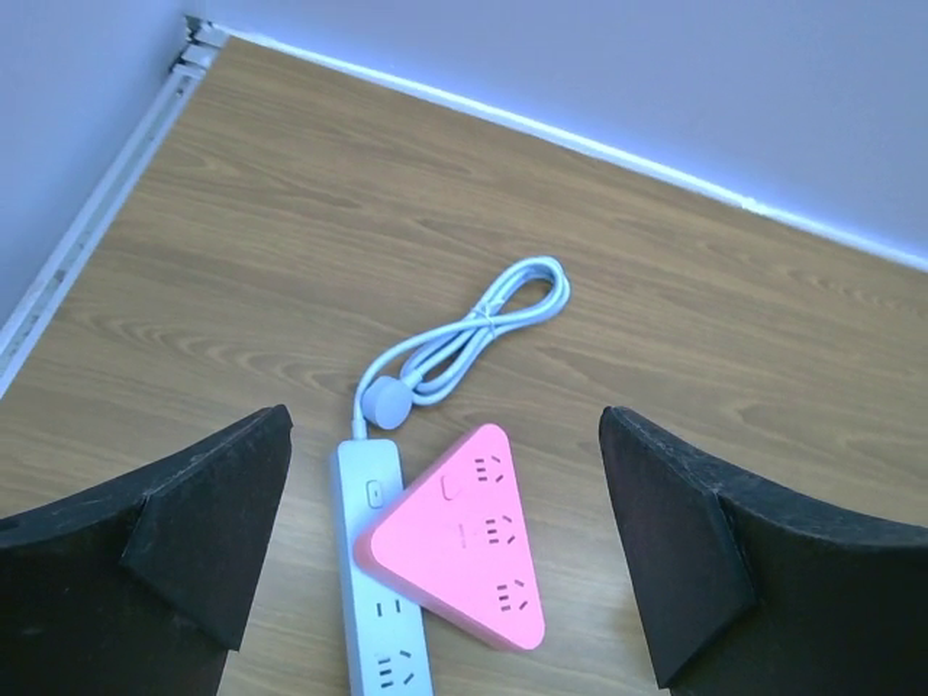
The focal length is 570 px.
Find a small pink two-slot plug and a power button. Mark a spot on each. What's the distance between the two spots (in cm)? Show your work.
Small pink two-slot plug: pixel (445, 547), depth ≈ 35.5 cm
Power button: pixel (374, 493), depth ≈ 37.1 cm
Difference across the image ≈ 5.6 cm
Depth difference = 37.1 - 35.5 = 1.6 cm
Total distance = √(difference across the image² + depth difference²) = √(5.6² + 1.6²) = 5.8 cm
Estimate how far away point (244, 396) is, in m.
0.415
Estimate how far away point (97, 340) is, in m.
0.410
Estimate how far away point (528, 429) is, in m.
0.450
